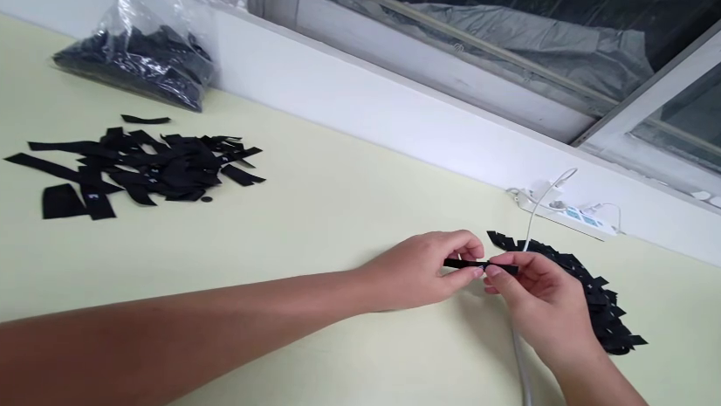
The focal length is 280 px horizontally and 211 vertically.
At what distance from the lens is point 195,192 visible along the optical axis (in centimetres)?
32.9

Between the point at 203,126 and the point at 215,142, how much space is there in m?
0.053

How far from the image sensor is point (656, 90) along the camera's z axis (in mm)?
418

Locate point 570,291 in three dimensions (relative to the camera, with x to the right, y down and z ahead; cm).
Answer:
(17.8, 9.9, 20.4)

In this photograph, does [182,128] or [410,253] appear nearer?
[410,253]

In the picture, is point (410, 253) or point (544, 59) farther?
point (544, 59)

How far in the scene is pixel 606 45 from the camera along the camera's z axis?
56.2 centimetres

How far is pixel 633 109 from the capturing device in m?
0.457

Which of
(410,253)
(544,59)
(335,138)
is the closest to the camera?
(410,253)

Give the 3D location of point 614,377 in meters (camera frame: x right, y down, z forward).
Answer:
(0.186, 0.171, 0.163)

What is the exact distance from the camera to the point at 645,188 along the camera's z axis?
55.0cm

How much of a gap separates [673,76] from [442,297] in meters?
0.600

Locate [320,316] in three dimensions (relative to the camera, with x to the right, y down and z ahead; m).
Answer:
(-0.026, 0.104, 0.191)

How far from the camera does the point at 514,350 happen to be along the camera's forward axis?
0.248 m

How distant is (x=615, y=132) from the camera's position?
1.631 ft

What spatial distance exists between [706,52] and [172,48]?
2.560ft

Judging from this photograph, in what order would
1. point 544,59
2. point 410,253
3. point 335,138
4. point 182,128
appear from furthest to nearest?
point 544,59 → point 335,138 → point 182,128 → point 410,253

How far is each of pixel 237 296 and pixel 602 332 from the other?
0.415m

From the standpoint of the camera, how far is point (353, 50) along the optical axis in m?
0.564

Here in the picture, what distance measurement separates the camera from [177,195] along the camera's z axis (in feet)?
1.051

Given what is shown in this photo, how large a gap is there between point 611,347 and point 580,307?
0.182m

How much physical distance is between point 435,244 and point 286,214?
0.603 ft
